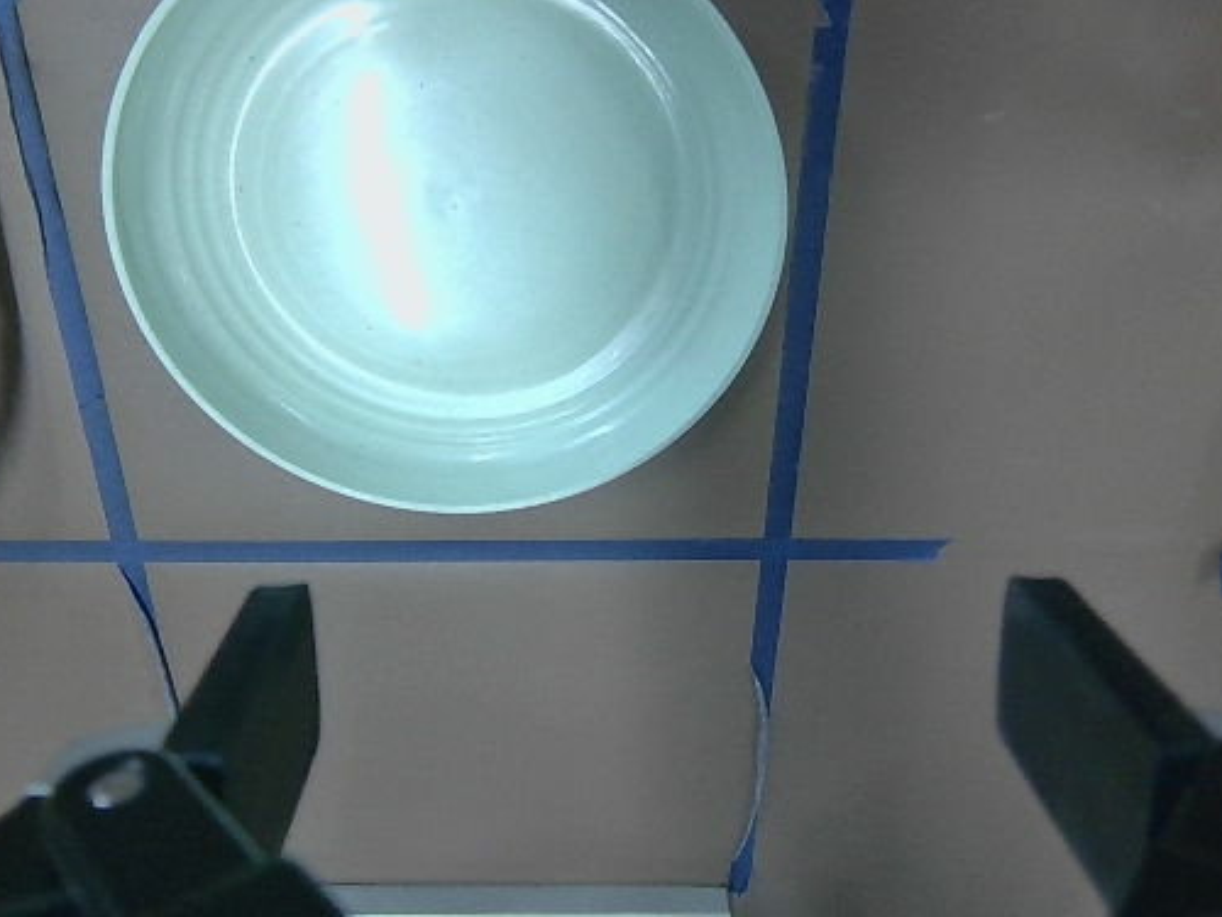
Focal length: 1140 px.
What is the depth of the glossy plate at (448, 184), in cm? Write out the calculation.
Real span ≈ 19.3 cm
Edge pixels: (106, 193), (785, 193)
Span in the image = 785 - 106 = 679 px
Distance from the camera = focal length * real span / span in the image = 1140 * 19.3 / 679 = 32.4 cm
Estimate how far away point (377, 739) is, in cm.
46.1
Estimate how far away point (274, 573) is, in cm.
42.0
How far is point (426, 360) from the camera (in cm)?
36.9
